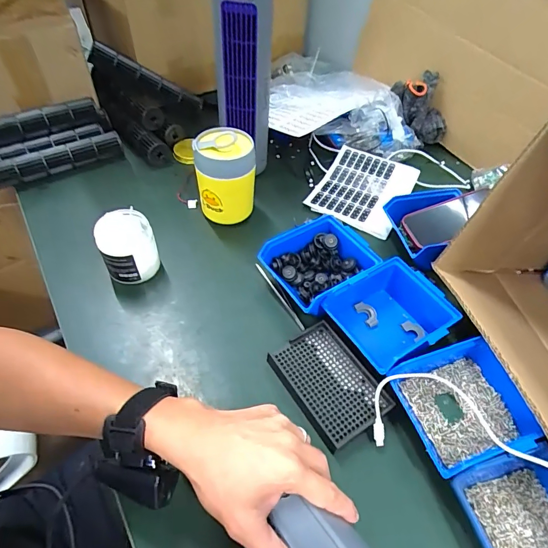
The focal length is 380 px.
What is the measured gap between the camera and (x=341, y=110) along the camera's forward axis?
749 mm

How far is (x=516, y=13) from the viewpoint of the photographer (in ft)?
2.38

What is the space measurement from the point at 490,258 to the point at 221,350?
0.39 metres

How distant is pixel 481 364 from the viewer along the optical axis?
1.535 feet

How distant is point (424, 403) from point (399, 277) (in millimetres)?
192

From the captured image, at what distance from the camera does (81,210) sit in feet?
2.22

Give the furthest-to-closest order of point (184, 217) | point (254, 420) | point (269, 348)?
point (184, 217)
point (269, 348)
point (254, 420)

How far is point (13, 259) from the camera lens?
1076mm

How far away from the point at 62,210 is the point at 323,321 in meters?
0.49

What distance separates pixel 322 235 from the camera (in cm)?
58.3

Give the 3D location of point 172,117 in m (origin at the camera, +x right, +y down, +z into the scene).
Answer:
(-0.227, -0.350, 0.861)

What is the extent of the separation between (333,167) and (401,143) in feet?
0.48

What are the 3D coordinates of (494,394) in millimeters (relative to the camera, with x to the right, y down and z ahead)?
(257, 140, 449)

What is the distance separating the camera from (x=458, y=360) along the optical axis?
18.64 inches

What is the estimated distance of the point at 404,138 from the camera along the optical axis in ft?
2.55

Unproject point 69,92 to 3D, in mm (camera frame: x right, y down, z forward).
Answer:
(-414, -367, 778)

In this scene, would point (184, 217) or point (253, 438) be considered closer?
point (253, 438)

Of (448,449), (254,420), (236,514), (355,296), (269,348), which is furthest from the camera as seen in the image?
(355,296)

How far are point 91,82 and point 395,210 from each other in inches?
25.90

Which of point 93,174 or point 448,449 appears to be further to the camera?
point 93,174

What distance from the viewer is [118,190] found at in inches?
27.88

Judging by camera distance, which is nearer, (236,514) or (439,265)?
(236,514)

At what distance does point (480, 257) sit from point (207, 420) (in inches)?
16.45
